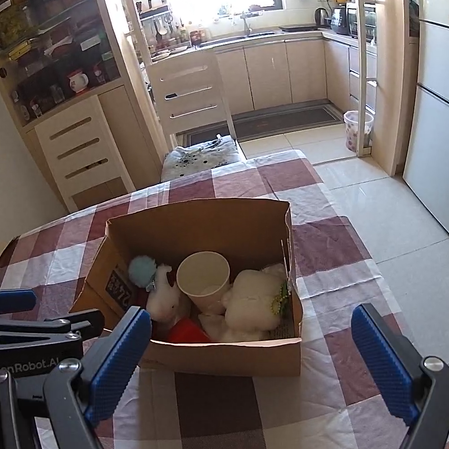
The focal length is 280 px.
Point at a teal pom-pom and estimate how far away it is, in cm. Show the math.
Position in the image: (142, 268)
Endpoints: (137, 287), (146, 255)
Size in pixels = √((146 - 137)² + (287 - 255)²) = 33 px
Real size ≈ 4.1 cm
Distance = focal length × real size / size in pixels = 280 × 4.1 / 33 = 34.8 cm
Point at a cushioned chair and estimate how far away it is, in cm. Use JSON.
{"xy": [200, 155], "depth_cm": 129.3}
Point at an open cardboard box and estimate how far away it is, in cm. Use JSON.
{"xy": [226, 354], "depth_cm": 23.2}
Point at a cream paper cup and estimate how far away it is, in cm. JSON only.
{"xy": [203, 279], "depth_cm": 35.9}
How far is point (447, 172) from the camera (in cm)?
112.1
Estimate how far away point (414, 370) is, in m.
0.071
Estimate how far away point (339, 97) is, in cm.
221.4
